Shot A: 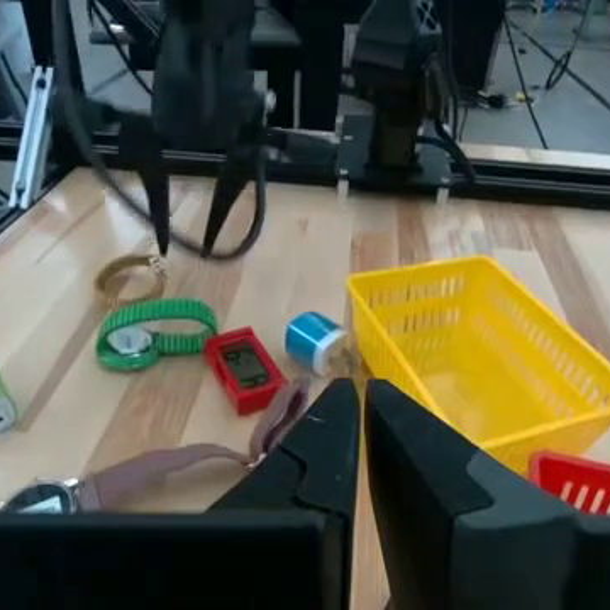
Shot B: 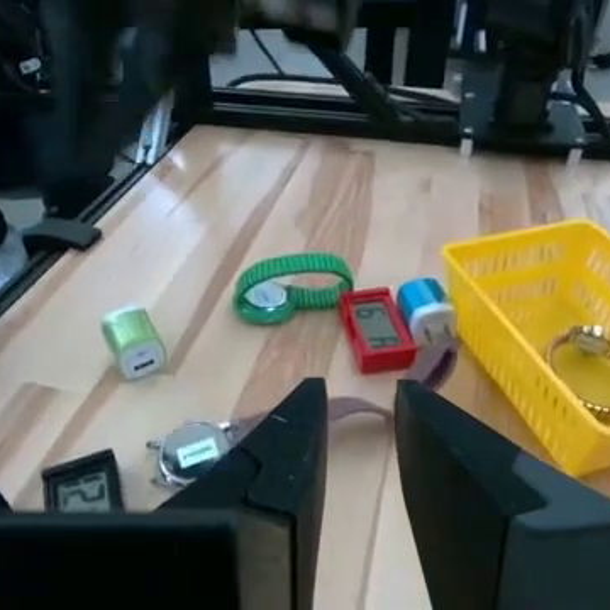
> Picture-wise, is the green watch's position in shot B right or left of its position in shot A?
right
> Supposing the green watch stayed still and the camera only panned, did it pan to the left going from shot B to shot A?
no
